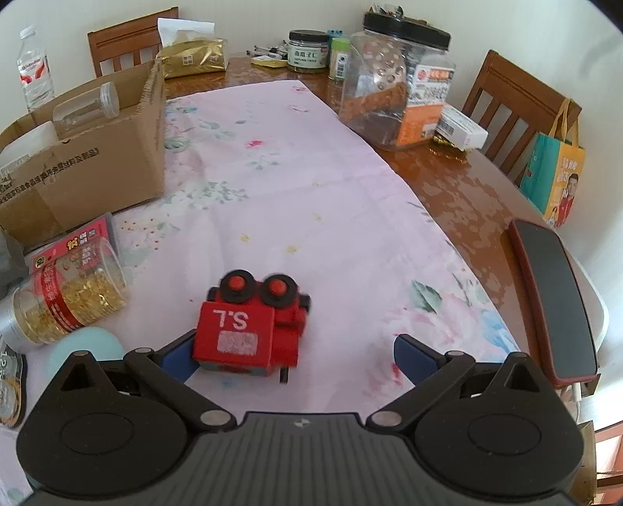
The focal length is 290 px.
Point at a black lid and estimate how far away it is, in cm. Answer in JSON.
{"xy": [306, 36], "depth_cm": 37.4}
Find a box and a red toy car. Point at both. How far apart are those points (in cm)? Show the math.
Box: pixel (466, 134), depth ≈ 25.8 cm
Red toy car: pixel (252, 324), depth ≈ 12.8 cm
Offset across the image ≈ 26.7 cm
Depth offset = 25.8 - 12.8 = 13.0 cm
Distance = √(offset across the image² + depth offset²) = √(26.7² + 13.0²) = 29.7 cm
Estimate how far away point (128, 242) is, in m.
0.185
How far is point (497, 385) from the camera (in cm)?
6.1
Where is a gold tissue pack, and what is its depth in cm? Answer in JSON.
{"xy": [195, 57], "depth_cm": 39.1}
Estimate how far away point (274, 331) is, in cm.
13.3
